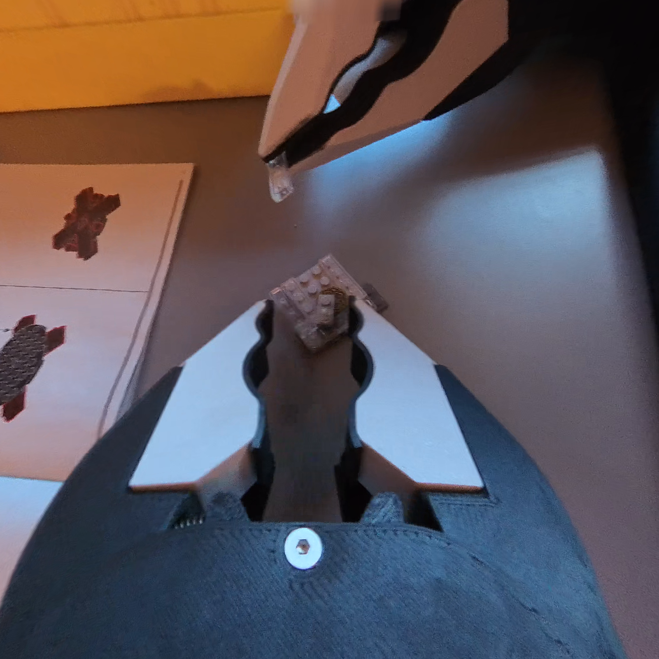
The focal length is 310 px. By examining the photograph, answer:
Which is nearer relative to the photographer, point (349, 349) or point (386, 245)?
point (349, 349)

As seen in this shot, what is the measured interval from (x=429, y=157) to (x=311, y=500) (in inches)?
8.26

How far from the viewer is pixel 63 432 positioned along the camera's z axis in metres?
0.144

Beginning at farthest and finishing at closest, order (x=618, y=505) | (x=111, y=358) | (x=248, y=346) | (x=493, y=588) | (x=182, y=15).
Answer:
(x=182, y=15)
(x=111, y=358)
(x=618, y=505)
(x=248, y=346)
(x=493, y=588)

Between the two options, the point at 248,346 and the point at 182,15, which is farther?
the point at 182,15

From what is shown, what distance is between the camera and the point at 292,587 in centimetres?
4.6

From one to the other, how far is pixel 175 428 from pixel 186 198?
175 mm

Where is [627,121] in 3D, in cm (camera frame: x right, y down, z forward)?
(17.9, -12.6, 20.1)

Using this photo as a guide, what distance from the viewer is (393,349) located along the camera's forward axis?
0.333 ft

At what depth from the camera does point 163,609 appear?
0.043 metres

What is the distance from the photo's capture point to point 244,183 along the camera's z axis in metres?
0.201

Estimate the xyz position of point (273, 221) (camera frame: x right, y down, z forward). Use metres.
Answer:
(-0.035, -0.066, 0.190)

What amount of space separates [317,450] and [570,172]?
218mm

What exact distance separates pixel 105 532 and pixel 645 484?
191mm

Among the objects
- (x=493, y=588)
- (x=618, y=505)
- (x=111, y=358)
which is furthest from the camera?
(x=111, y=358)

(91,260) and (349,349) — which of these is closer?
(349,349)

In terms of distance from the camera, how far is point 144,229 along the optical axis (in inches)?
7.43

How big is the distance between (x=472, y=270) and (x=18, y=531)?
0.242 m

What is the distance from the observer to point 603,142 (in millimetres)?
205

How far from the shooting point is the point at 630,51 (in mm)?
213

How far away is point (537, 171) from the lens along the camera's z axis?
19.8cm

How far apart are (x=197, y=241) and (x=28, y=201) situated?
0.127 metres

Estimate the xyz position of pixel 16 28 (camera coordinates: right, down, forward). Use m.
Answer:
(-0.191, -0.183, 0.180)
